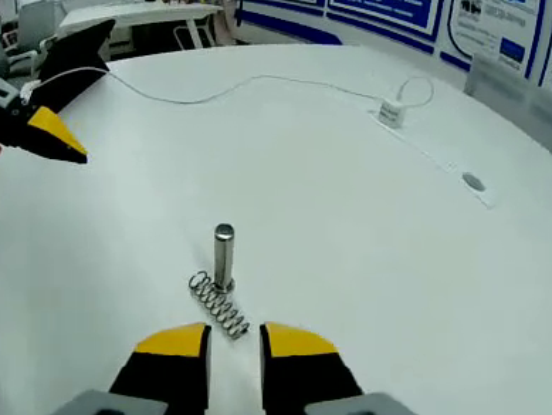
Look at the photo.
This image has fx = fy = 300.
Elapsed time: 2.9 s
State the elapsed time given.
The elapsed time is 2.9 s.
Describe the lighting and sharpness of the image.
Brightly lit, slightly soft focus
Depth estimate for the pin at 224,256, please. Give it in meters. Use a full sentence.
Looking through the camera, the pin at 224,256 is about 0.172 m away.
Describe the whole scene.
A gripper with black and yellow fingers is over a white table, where a metal coil spring lies next to an upright metal pin. Another black and yellow gripper is at the left, and a white cable runs across the far part of the table to a plug. Blue and white posters and some office furniture are in the background.
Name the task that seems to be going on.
Picking up a spring, perhaps to fit it on a pin
